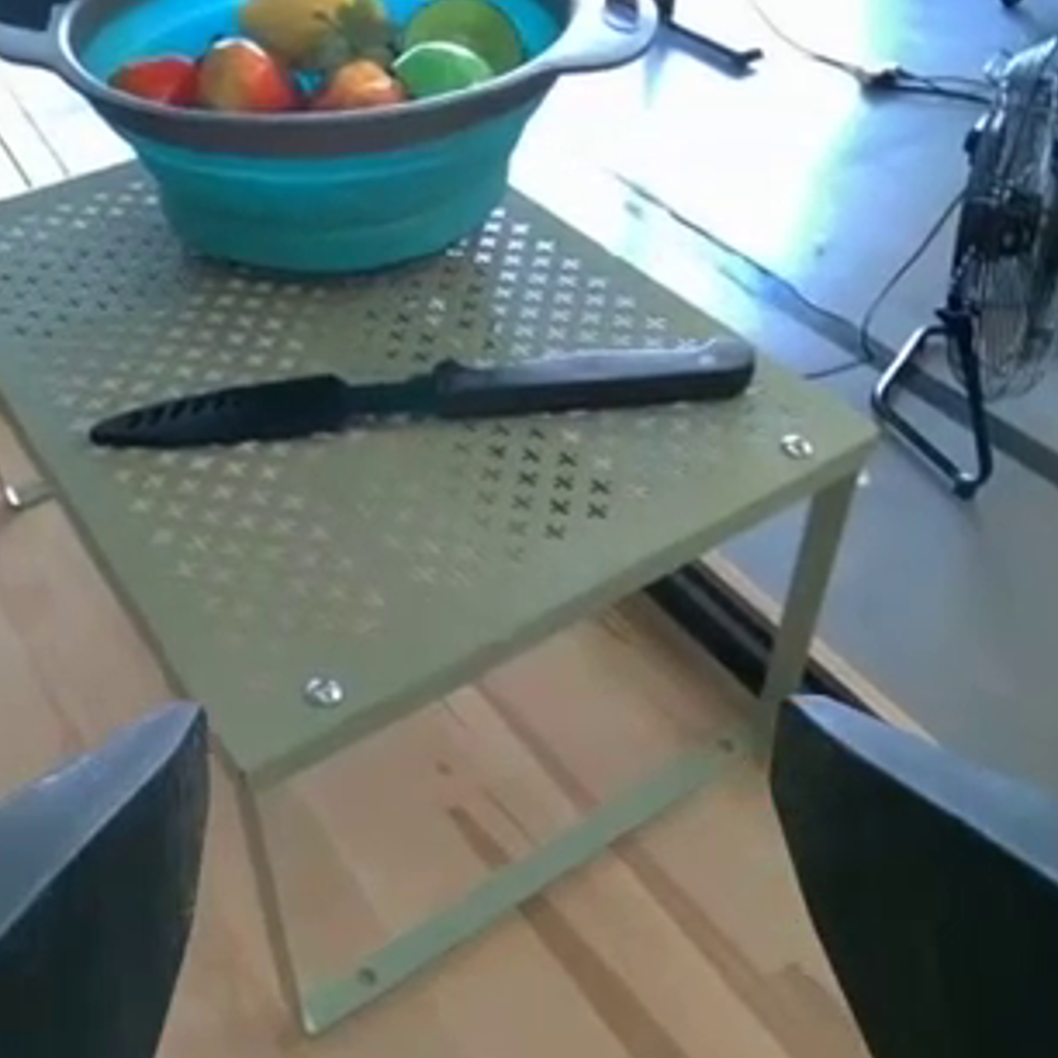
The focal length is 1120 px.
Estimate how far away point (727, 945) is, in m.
0.392
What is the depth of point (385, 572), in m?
0.320
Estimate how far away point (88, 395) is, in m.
0.380
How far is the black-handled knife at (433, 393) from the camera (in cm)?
36.3
